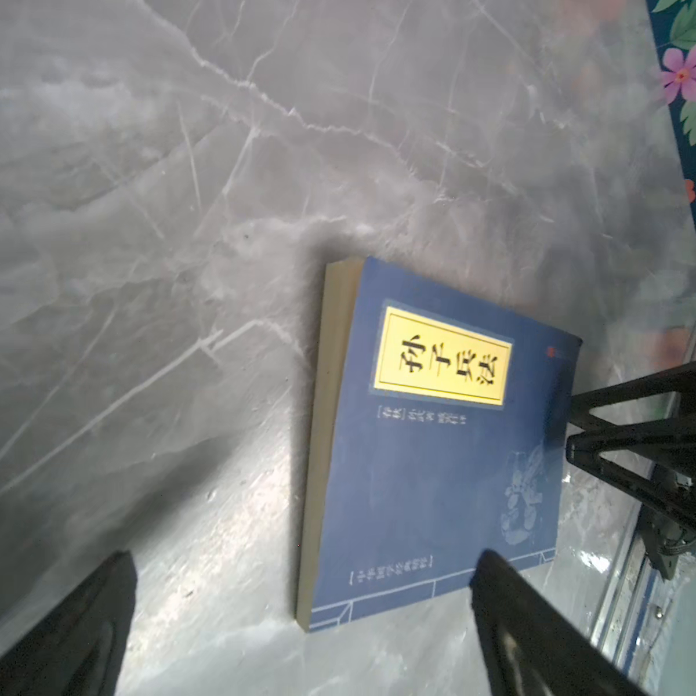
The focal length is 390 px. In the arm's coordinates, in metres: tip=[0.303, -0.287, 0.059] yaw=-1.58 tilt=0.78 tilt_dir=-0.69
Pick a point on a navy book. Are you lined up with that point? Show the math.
Navy book: pixel (443, 385)
Where the gripper would land, going straight down: (227, 524)
Offset right in the image ≈ 0.098 m
Offset up in the image ≈ 0.046 m
Image right, in the arm's axes = (cos(yaw), sin(yaw)) = (cos(-1.58), sin(-1.58)) = (-0.009, -1.000)
Image up, in the arm's axes = (-sin(yaw), cos(yaw)) = (1.000, -0.009)
Move = offset right × image right + offset up × image up = 0.098 × (-0.009, -1.000) + 0.046 × (1.000, -0.009) = (0.045, -0.098) m
New position = tip + move = (0.303, -0.287) + (0.045, -0.098) = (0.348, -0.385) m
Distance to move = √(0.045² + (-0.098)²) = 0.108 m
Lined up (within 0.02 m)? 0.108 ≥ 0.02, so no
